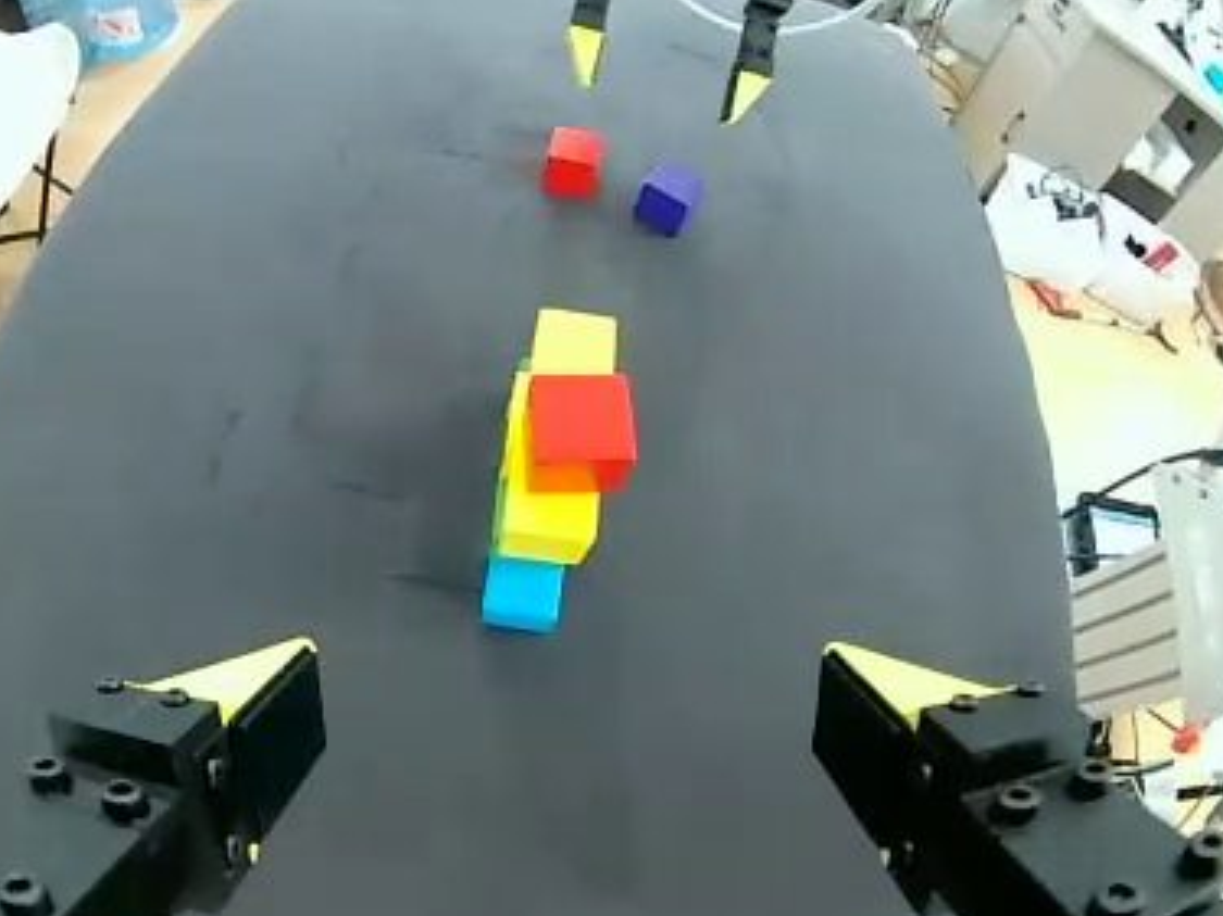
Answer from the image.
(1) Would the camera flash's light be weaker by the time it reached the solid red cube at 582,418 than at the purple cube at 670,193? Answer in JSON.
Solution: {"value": "no"}
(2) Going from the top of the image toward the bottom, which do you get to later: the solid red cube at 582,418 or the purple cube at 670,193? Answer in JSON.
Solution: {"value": "the solid red cube"}
